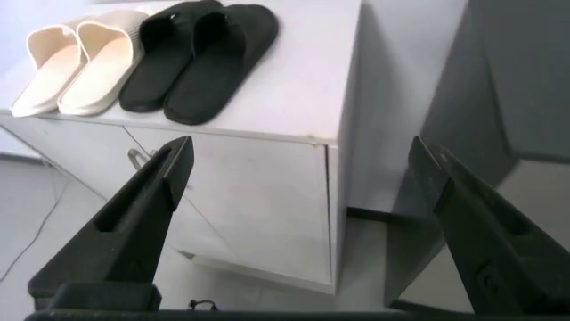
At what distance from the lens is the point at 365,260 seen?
962 mm

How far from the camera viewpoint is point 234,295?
961 mm

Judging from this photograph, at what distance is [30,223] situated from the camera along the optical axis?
117.3 cm

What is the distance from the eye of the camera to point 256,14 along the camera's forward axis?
0.442 m

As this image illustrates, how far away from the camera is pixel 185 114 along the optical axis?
368 millimetres

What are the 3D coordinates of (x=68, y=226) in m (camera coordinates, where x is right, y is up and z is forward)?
(-0.852, -0.268, 1.142)

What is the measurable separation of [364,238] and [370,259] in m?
0.068

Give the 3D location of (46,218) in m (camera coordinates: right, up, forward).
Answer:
(-0.963, -0.239, 1.173)

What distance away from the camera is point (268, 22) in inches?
17.24

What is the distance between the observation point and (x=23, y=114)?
0.462 metres

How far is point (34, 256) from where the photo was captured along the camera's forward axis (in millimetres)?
1109
